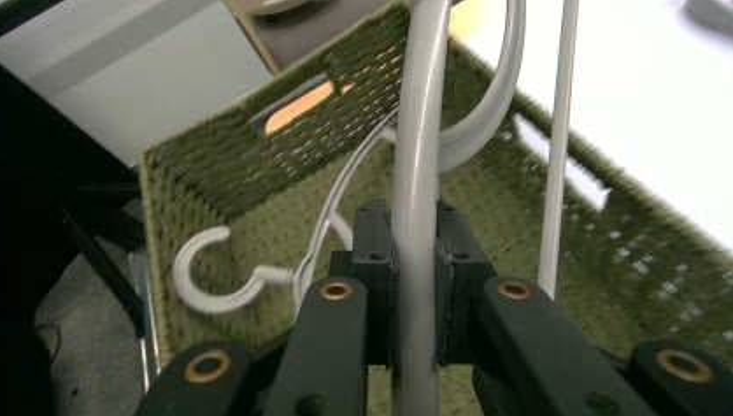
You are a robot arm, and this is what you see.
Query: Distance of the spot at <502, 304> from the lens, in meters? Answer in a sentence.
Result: The distance between the lens and the spot at <502, 304> is 0.068 meters.
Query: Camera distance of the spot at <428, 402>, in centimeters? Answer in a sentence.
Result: The spot at <428, 402> lies at roughly 8.4 centimeters from the camera.
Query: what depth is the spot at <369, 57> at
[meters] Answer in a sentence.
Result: The estimated depth of the spot at <369, 57> from the camera is 0.340 meters.
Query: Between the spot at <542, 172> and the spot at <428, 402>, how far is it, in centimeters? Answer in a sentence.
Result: The spot at <542, 172> lies at a distance from the spot at <428, 402> of about 21.3 centimeters.
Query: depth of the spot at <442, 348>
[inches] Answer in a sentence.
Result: The depth of the spot at <442, 348> is 3.3 inches.
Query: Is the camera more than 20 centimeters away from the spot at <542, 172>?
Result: yes
